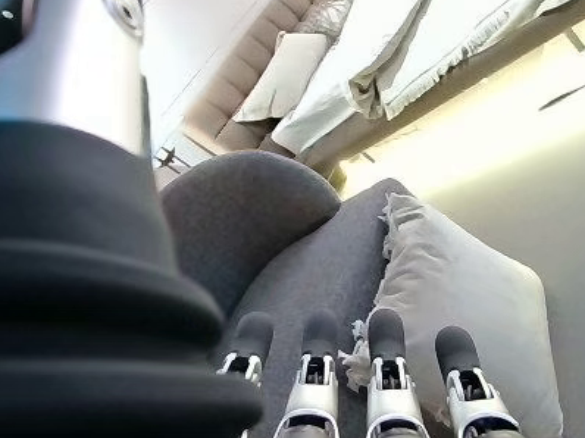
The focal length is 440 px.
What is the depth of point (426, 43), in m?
1.54
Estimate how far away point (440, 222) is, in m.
0.81
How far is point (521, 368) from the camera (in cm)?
76.4
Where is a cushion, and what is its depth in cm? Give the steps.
Position in the image: (277, 91)
Edge pixels: (261, 119), (307, 34)
Size in pixels = sqrt((307 - 261)^2 + (119 - 34)^2) = 97 px
True size: about 60.5 cm
Distance = focal length * true size / size in pixels = 440 * 60.5 / 97 = 274.4 cm
